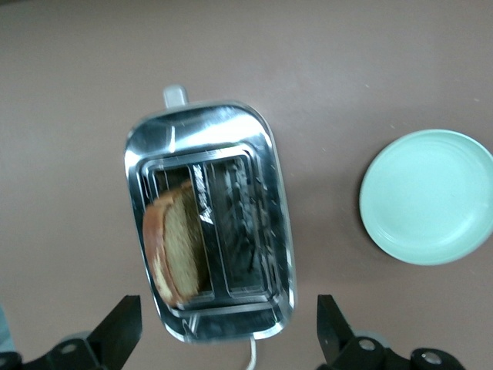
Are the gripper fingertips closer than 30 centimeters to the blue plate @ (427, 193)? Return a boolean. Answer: False
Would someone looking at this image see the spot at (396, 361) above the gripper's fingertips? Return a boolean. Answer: False
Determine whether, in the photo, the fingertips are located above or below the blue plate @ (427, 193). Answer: Below
